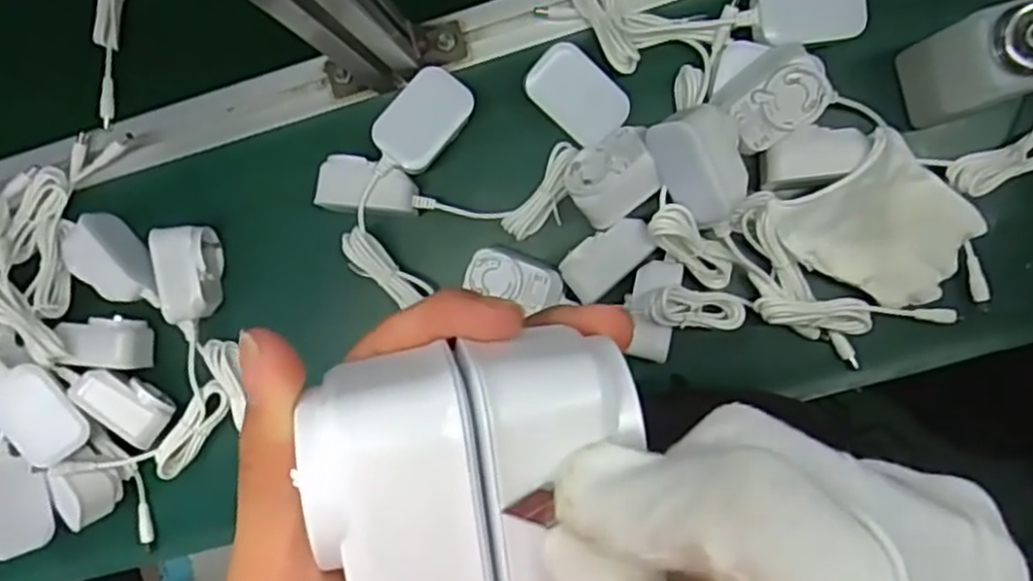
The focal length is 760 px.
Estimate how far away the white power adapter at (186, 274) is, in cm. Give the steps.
Endpoints: (184, 225), (184, 321)
True span ≈ 7.1 cm
Apparent span = 321 - 225 = 96 px
Depth = focal length × true span / apparent span = 760 × 7.1 / 96 = 56.2 cm
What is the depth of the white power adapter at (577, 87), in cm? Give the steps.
Endpoints: (540, 57), (615, 130)
True span ≈ 7.3 cm
Apparent span = √((615 - 540)² + (130 - 57)²) = 105 px
Depth = focal length × true span / apparent span = 760 × 7.3 / 105 = 52.8 cm
